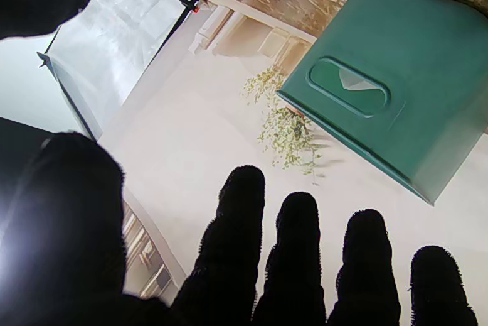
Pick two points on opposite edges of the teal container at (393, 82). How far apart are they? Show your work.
Physical size ≈ 14.6 cm
Edges: (354, 150), (458, 2)
Apparent size = √((458 - 354)² + (150 - 2)²) = 181 px
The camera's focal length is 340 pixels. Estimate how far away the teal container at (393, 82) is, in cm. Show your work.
Depth = focal length × physical size / apparent size = 340 × 14.6 / 181 = 27.4 cm
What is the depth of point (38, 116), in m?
3.207
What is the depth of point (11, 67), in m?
2.637
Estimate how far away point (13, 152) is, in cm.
315.5
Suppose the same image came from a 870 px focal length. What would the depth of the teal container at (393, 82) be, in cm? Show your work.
Depth = focal length × physical size / apparent size = 870 × 14.6 / 181 = 70.2 cm
